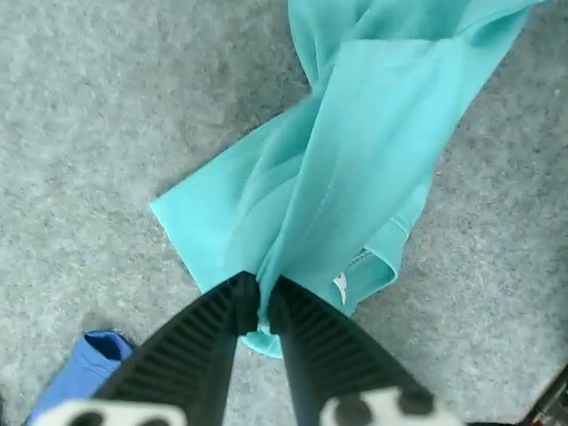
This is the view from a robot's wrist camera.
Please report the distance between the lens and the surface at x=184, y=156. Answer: About 0.256 metres.
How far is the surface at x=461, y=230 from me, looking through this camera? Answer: About 0.242 metres.
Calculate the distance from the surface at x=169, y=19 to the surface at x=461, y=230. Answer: About 0.218 metres.
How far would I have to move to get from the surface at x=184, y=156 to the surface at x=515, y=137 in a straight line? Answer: About 0.198 metres.
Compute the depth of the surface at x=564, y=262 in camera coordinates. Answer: About 0.236 metres.
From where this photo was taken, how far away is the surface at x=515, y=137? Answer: About 0.230 metres.
